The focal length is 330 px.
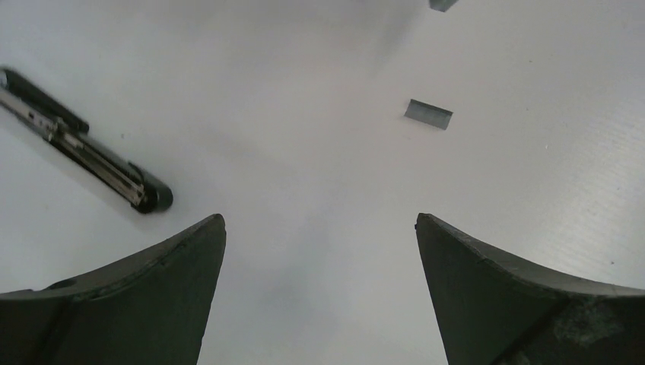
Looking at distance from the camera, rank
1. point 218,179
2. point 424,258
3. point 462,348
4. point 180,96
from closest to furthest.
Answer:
point 462,348, point 424,258, point 218,179, point 180,96

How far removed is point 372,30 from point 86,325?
0.919 ft

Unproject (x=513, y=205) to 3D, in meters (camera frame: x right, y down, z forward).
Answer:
(0.135, 0.015, 0.233)

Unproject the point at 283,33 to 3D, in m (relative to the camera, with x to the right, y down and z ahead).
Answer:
(-0.038, -0.138, 0.297)

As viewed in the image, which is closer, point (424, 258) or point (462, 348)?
point (462, 348)

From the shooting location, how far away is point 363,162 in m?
0.26

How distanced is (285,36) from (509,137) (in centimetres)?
20.6

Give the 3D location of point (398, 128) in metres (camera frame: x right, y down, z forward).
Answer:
(0.058, -0.045, 0.260)

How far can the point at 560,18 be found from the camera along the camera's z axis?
0.798 feet

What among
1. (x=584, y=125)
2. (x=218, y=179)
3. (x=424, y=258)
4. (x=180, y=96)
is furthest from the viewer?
(x=180, y=96)

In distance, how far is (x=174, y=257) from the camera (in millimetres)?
98

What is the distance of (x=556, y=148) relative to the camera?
0.23m

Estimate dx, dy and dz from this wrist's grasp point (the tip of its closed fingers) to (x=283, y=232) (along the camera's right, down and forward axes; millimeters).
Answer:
(-32, 21, 122)

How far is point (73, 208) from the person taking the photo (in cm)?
32.6

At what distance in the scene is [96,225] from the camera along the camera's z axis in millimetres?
317

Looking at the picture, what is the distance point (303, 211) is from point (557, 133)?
0.647ft

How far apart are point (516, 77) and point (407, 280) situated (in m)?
0.17

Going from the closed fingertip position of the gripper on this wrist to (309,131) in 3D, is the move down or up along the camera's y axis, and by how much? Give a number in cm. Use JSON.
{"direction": "up", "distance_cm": 6.3}

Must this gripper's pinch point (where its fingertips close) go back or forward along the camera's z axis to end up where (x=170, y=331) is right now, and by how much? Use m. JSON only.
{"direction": "back", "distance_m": 0.054}

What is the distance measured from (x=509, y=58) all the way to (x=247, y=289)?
276 millimetres

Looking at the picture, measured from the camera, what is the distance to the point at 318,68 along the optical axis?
284 millimetres

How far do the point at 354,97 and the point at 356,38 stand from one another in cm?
5.3

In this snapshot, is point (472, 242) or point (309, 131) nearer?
point (472, 242)

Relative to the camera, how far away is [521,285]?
0.07 metres

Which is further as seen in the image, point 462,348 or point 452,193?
point 452,193

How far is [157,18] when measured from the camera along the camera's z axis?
1.099 feet

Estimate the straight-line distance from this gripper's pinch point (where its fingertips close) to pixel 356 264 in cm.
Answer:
11.6
